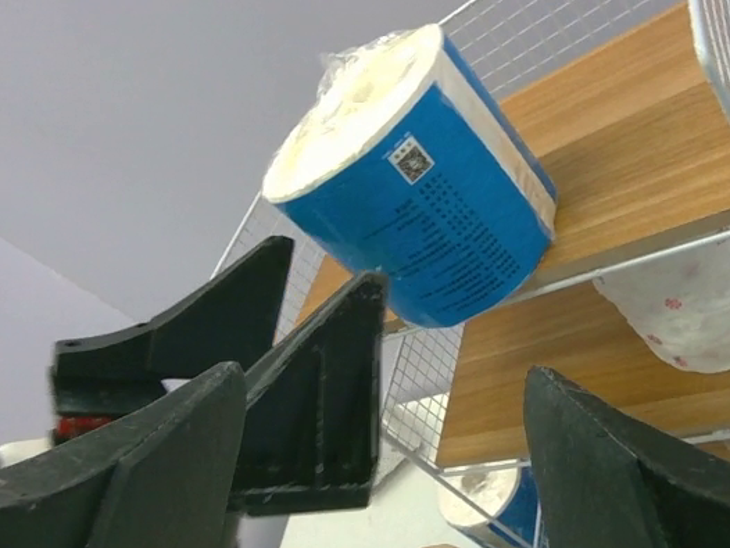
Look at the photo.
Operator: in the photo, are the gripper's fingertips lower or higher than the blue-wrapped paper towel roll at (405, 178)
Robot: Lower
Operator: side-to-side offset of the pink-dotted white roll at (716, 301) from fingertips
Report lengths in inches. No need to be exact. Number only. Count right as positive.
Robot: 7
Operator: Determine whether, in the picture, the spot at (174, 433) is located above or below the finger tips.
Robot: Below
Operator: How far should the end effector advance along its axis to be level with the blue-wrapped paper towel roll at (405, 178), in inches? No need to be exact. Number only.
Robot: 5
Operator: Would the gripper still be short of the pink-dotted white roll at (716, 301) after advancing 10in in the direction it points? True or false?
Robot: False
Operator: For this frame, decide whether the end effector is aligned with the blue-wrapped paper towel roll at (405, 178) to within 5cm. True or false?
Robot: True
